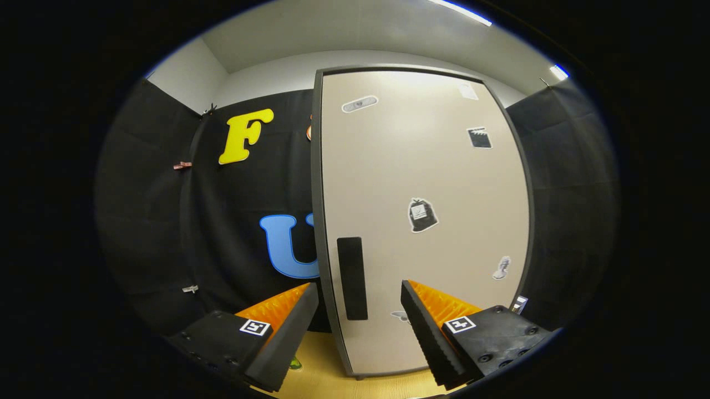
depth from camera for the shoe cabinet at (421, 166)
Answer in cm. It's roughly 25 centimeters from the lens.
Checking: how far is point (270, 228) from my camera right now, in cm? It's about 63 centimeters away.
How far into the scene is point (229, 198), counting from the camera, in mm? The depth is 613 millimeters.
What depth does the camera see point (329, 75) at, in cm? The camera is 27 centimeters from point (329, 75).
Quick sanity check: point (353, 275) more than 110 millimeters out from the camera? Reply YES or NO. YES
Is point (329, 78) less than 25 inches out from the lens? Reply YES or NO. YES
